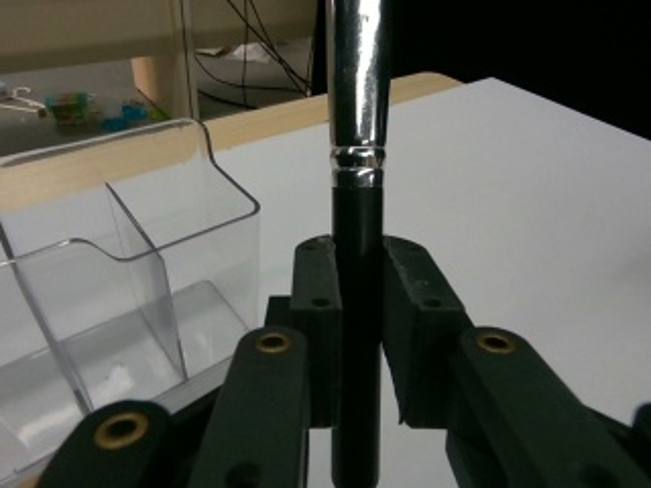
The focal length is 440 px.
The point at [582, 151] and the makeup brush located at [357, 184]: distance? 43.4 cm
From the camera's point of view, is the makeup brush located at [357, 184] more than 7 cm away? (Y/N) Y
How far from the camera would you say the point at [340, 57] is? 8.9 cm
